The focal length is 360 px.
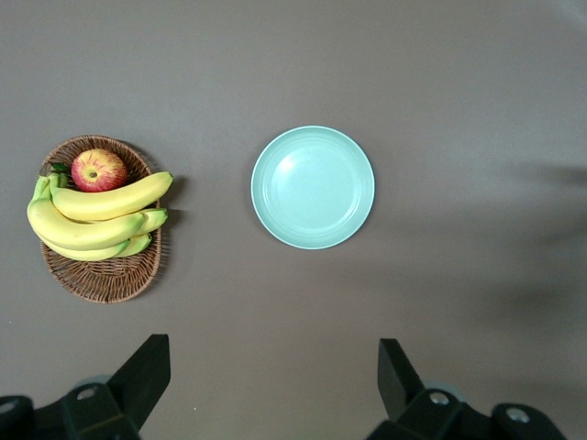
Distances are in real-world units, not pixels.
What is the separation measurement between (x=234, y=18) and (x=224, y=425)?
720 millimetres

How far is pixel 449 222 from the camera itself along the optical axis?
599 millimetres

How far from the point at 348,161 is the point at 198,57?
294 millimetres

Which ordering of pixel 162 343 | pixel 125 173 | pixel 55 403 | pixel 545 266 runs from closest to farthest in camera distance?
pixel 55 403
pixel 162 343
pixel 125 173
pixel 545 266

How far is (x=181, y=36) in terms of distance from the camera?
0.565m

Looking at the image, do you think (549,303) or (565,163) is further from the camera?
(549,303)

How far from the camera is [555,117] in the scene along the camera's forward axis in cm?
56.8

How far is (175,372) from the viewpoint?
0.658 meters

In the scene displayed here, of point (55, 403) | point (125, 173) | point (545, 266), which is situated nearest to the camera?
point (55, 403)

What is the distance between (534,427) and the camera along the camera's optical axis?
9.1 cm

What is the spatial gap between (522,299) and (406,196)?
0.276 meters

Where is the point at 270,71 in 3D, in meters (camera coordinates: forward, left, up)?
(0.569, 0.042, 0.246)

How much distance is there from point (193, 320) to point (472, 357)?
19.92 inches

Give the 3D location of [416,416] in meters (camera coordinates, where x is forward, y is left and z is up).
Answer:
(0.096, -0.033, -0.052)

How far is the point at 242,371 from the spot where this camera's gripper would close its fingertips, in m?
0.539

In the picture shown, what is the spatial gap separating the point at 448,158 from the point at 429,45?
0.591 feet

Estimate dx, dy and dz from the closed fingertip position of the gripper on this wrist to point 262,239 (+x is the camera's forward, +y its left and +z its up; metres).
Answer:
(0.448, 0.047, 0.035)

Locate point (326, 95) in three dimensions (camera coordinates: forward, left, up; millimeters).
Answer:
(574, -48, 207)

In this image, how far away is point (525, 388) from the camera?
641 millimetres

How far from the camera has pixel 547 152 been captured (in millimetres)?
577

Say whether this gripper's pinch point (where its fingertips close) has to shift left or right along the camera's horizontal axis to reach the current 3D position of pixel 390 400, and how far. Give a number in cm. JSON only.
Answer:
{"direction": "right", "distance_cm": 4.5}

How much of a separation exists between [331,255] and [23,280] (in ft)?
1.834

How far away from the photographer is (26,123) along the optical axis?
59.3 centimetres

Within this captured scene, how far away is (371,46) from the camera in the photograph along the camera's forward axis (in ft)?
1.837

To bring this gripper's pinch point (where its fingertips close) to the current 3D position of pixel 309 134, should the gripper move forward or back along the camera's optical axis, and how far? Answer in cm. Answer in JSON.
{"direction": "forward", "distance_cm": 40.5}

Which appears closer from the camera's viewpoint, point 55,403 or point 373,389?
point 55,403
